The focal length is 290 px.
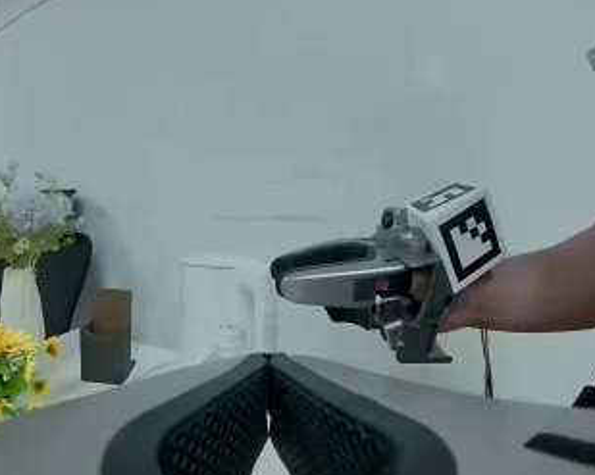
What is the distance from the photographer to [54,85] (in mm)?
877

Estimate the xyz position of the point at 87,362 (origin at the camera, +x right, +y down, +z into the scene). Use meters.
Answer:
(-0.374, 0.238, 0.434)

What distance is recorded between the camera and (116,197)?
2.801ft

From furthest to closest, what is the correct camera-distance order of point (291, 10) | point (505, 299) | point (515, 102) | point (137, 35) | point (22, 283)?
point (137, 35), point (291, 10), point (515, 102), point (22, 283), point (505, 299)

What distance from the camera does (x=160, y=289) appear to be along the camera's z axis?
2.781 ft

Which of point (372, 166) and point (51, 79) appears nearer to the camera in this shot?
point (372, 166)

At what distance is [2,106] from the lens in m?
0.94

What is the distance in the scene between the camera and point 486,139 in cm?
68.7

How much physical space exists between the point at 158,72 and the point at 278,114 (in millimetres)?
454

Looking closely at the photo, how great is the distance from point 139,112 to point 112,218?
1.217ft

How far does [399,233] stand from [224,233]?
0.62 metres

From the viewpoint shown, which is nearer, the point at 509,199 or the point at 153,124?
the point at 509,199

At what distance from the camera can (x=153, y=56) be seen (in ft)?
2.64

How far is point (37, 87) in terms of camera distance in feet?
2.93

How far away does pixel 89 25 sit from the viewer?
835mm

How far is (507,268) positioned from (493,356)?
611 mm

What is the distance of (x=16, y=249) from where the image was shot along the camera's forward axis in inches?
11.55

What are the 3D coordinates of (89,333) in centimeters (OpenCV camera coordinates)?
(-36.9, 18.2, 44.0)

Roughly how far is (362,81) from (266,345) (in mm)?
696

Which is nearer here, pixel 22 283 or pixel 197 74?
pixel 22 283

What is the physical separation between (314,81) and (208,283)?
630mm

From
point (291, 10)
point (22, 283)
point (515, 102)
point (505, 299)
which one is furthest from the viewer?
point (291, 10)

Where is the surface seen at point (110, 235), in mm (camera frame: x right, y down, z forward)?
(-627, 2, 865)
